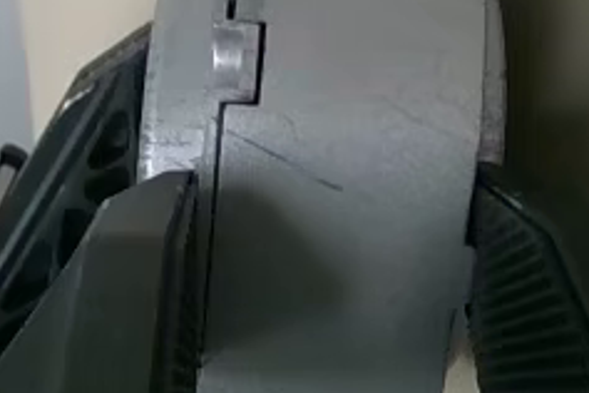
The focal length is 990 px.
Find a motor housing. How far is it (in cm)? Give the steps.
Location: (339, 152)
Edges: (142, 140), (474, 173)
Apparent size = sqrt((474 - 142)^2 + (173 - 140)^2) = 334 px
Physical size ≈ 3.1 cm
Depth = focal length * physical size / apparent size = 990 * 3.1 / 334 = 9.2 cm
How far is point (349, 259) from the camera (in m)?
0.09
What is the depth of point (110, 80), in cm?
16.7
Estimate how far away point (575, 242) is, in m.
0.08
